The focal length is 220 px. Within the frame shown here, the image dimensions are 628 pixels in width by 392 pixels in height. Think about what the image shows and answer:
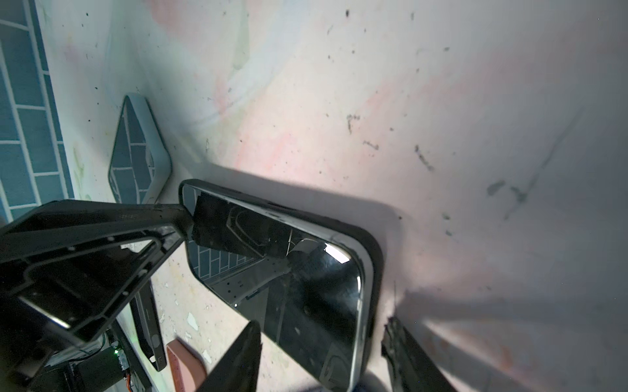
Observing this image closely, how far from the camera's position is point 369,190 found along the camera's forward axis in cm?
9.1

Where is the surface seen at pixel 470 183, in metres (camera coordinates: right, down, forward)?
(0.049, -0.006, 0.071)

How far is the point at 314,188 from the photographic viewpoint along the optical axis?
4.19 inches

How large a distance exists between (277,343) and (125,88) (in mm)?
254

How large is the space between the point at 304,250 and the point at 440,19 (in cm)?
9.2

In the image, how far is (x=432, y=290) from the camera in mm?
84

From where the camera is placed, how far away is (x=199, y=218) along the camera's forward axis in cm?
14.7

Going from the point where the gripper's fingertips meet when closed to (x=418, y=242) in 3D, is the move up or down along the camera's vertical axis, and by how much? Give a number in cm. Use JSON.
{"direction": "up", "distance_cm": 3.7}

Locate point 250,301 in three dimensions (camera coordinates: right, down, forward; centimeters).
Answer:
(-4.2, 5.5, 13.4)

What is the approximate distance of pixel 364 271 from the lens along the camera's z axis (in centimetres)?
8.8

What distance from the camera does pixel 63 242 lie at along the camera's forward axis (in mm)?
105

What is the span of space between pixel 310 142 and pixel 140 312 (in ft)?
1.235

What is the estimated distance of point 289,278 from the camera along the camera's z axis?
0.111 metres

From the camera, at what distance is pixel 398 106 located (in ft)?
0.259

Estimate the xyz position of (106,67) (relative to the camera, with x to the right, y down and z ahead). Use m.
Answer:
(-0.219, -0.132, 0.227)

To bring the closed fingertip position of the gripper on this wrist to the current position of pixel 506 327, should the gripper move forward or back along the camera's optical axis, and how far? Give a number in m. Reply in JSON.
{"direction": "back", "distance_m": 0.021}

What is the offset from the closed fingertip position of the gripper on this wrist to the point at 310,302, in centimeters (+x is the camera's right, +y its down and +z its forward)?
(-0.3, -0.7, 1.2)

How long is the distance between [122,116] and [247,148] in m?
0.153

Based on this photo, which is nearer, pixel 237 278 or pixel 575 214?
pixel 575 214

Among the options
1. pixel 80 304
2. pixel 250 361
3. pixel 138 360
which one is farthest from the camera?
pixel 138 360

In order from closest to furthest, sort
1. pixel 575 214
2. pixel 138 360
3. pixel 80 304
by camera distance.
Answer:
pixel 575 214
pixel 80 304
pixel 138 360

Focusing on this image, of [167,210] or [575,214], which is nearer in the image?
[575,214]

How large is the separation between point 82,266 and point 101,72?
0.748ft

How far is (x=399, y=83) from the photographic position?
7.7 centimetres

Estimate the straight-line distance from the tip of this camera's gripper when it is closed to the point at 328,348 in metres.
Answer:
0.018

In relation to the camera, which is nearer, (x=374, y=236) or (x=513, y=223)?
(x=513, y=223)
